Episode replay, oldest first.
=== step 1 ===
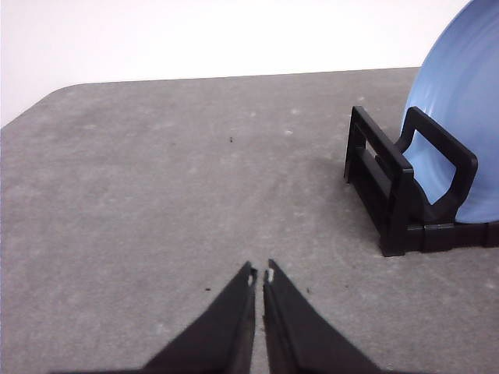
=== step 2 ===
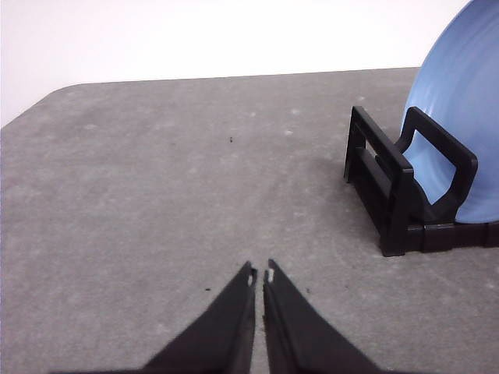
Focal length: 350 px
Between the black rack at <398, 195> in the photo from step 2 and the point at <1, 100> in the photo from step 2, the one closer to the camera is the black rack at <398, 195> in the photo from step 2.
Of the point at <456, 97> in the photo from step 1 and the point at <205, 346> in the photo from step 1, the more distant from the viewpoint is the point at <456, 97> in the photo from step 1.
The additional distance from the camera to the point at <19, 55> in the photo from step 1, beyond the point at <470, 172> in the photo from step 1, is 420 mm.
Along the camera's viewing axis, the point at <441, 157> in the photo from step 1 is 335 mm out.
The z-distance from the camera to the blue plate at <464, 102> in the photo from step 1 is 330 mm.
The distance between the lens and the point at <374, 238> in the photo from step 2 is 299 mm.
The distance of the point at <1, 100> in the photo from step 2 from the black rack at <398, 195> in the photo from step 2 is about 796 mm.
